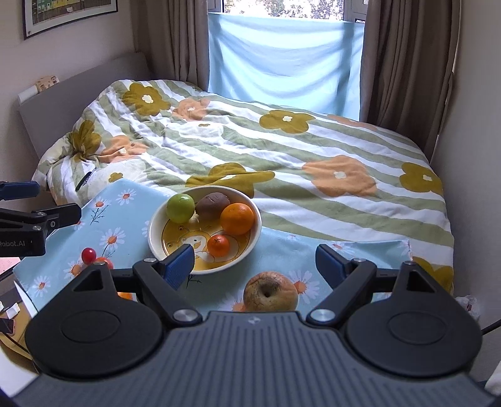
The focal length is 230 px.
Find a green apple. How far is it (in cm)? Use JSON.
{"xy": [181, 204], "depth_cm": 39.7}
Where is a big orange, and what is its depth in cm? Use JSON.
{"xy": [237, 216], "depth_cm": 37.7}
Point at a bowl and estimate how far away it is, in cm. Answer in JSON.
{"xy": [166, 236], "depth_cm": 39.4}
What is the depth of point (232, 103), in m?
1.268
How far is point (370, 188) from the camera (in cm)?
75.3
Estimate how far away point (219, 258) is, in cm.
36.2
